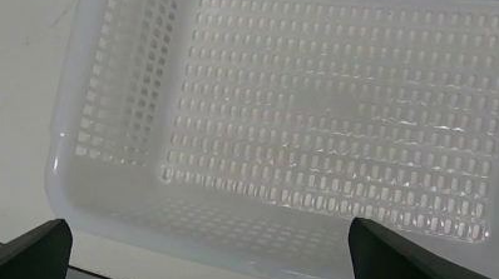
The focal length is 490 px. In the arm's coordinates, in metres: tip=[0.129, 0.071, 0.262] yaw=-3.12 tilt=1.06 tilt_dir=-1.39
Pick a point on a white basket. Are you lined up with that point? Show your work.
White basket: at (306, 53)
Spot straight below the gripper: (292, 240)
Offset right in the image ≈ 0.009 m
Offset up in the image ≈ 0.155 m
Image right, in the arm's axes = (cos(yaw), sin(yaw)) = (cos(-3.12), sin(-3.12)) = (-1.000, -0.022)
Image up, in the arm's axes = (-sin(yaw), cos(yaw)) = (0.022, -1.000)
Move = offset right × image right + offset up × image up = 0.009 × (-1.000, -0.022) + 0.155 × (0.022, -1.000) = (-0.006, -0.155) m
Target = tip + move = (0.129, 0.071) + (-0.006, -0.155) = (0.123, -0.084) m
Length of the move = √((-0.006)² + (-0.155)²) = 0.155 m
Lined up (within 0.02 m)? 0.155 ≥ 0.02, so no
